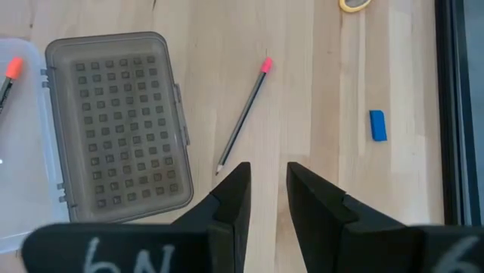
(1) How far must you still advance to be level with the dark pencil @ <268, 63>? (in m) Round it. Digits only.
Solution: 0.28
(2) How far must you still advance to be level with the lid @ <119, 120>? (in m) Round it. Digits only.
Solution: 0.19
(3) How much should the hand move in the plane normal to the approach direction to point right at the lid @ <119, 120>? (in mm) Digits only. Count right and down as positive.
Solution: (-160, 33)
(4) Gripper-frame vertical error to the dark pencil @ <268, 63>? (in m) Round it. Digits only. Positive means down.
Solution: -0.03
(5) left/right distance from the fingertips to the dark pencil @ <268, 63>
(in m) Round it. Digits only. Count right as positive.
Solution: 0.03
